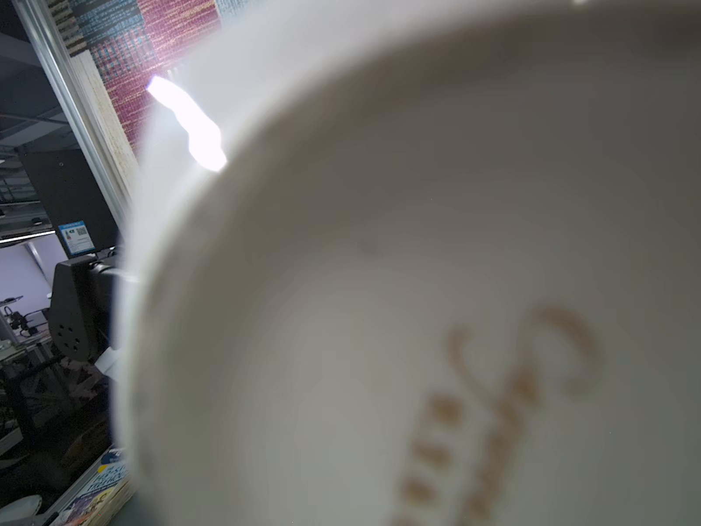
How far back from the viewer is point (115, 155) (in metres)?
0.654

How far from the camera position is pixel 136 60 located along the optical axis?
59.7 cm

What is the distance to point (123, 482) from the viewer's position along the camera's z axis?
60.4cm

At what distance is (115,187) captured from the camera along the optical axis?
64.9 centimetres

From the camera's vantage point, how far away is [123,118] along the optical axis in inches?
24.84

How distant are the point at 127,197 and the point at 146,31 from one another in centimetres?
31.2

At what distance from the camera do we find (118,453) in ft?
2.340

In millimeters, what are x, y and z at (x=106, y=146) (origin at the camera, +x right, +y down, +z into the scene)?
(-521, -233, 648)

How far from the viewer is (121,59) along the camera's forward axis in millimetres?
600

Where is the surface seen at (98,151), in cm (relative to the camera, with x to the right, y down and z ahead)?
(-52.3, -21.6, 63.0)

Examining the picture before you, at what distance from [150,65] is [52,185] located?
365 millimetres

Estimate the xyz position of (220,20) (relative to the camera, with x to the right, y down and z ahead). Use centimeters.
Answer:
(-24.5, -42.7, 56.3)

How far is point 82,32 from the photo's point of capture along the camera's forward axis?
0.593 metres

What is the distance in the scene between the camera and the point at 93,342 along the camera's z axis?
354 millimetres
